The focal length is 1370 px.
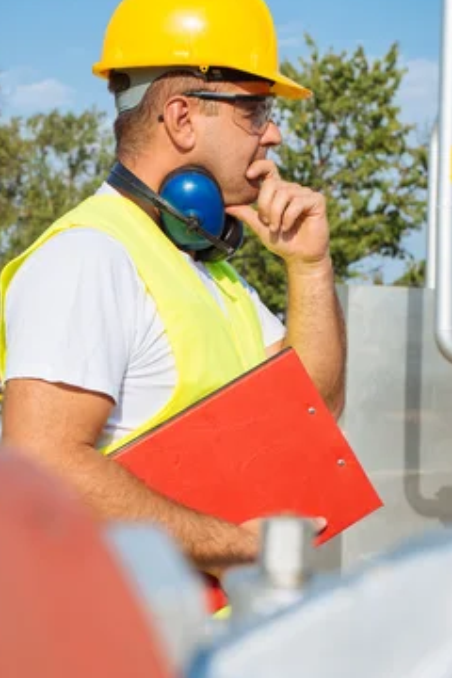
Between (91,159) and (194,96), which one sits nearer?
(194,96)

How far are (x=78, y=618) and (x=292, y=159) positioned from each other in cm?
2777

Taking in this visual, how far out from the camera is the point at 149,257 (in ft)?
9.22

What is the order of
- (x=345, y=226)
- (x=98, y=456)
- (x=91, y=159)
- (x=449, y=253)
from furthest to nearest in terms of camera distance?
(x=91, y=159)
(x=345, y=226)
(x=449, y=253)
(x=98, y=456)

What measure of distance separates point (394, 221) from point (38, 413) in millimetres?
25348

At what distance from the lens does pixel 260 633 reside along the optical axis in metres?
0.72

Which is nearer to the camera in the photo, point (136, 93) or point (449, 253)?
point (136, 93)

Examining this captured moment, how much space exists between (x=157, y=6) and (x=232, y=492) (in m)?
1.18

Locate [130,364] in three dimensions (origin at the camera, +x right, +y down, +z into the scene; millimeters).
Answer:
(-191, 51, 2756)

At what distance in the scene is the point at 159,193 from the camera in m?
3.07

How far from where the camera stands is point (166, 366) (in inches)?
110

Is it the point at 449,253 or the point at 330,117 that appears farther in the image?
the point at 330,117

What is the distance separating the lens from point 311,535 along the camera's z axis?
88 cm

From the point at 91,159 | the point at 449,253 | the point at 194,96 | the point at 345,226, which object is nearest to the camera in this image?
the point at 194,96

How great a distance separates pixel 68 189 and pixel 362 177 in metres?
16.7

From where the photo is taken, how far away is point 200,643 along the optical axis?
0.70 meters

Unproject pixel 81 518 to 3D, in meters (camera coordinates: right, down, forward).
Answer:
(-0.06, 0.08, 0.62)

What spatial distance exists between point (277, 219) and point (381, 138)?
25.2 m

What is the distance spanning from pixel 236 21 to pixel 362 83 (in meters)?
25.2

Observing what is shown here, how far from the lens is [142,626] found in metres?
0.59

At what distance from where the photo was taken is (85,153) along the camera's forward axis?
149 feet

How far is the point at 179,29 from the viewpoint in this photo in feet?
10.3

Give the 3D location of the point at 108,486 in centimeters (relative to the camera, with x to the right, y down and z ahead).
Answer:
(-22, 27, 253)
